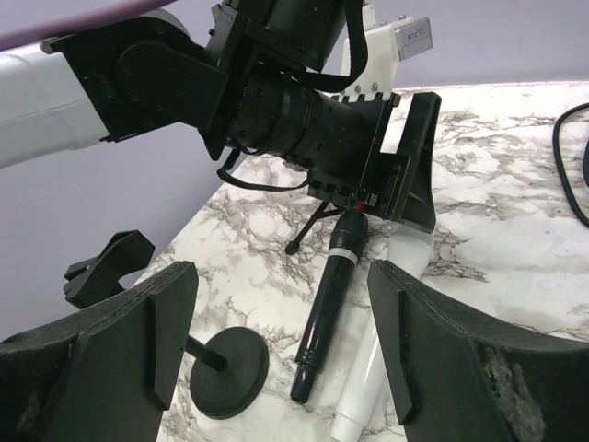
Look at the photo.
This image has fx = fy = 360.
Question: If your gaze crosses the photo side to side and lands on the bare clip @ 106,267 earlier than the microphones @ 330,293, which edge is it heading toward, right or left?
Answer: Right.

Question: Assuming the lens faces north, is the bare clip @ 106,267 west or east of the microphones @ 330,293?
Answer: West.

